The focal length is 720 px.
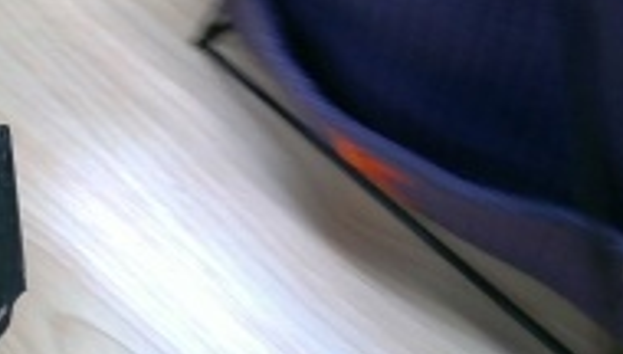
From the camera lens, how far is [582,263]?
20.3cm

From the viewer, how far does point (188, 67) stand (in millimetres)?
283

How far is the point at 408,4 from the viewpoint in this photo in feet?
0.681

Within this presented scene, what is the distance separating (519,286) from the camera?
24.1 centimetres

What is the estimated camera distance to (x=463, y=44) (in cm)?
20.4

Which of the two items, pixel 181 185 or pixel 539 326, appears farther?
pixel 181 185

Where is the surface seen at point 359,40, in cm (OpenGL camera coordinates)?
(1.5, 4.4, -23.0)

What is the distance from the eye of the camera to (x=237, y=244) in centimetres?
24.4

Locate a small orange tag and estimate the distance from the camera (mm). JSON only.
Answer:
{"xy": [365, 158], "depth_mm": 229}

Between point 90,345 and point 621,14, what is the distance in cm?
17.7

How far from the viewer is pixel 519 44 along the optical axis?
193 mm

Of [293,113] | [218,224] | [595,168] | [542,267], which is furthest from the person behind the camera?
[293,113]

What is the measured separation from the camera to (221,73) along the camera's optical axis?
28.2cm

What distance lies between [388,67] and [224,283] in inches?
3.48

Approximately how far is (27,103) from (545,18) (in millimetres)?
192

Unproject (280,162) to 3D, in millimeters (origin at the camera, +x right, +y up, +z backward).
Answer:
(-12, 6, -262)

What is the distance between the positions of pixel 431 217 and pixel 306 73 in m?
0.067

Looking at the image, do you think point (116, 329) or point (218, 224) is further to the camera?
point (218, 224)
